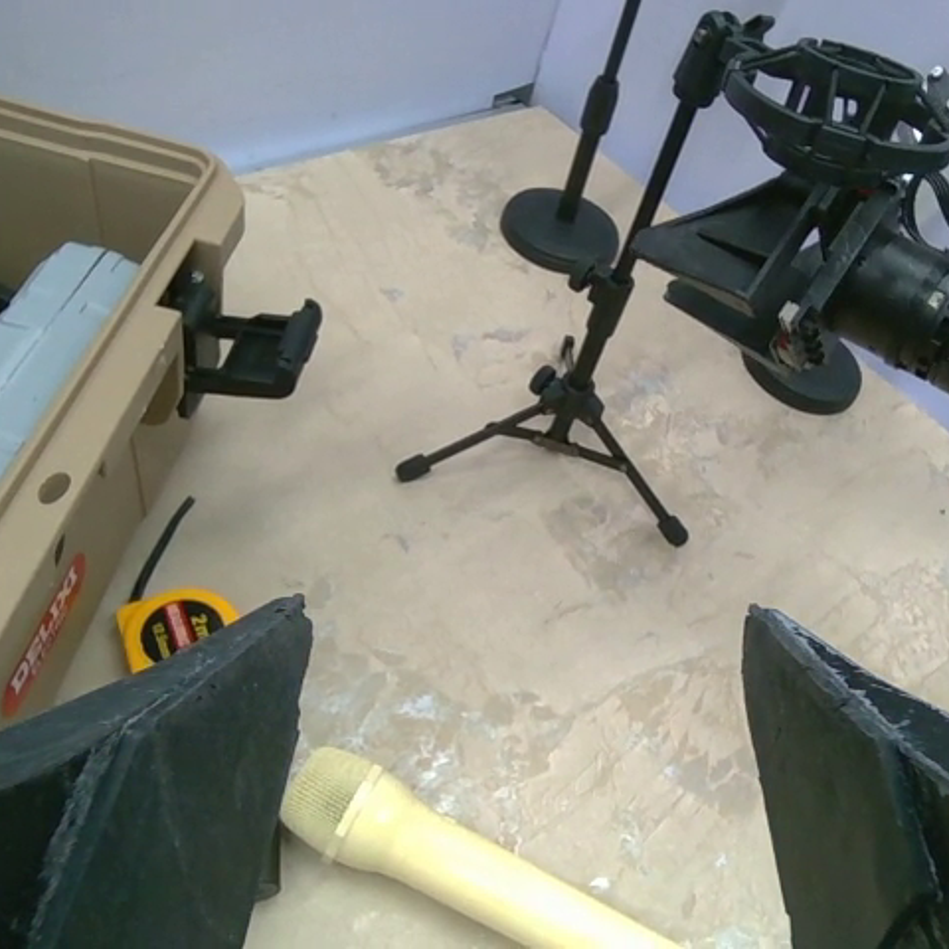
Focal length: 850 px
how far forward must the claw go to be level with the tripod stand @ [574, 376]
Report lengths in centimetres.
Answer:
34.3 centimetres.
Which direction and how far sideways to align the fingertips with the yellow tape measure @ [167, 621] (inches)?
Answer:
Left: 7.9 inches.
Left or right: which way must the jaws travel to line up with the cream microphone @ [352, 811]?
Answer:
Left.
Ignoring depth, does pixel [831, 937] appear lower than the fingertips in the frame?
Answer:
Yes.
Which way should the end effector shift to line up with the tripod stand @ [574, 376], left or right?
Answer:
Right.
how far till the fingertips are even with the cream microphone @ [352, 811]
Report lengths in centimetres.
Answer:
6.3 centimetres.
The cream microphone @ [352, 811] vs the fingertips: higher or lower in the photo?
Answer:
Lower.
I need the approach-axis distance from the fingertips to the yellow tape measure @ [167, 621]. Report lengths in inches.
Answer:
6.2 inches.
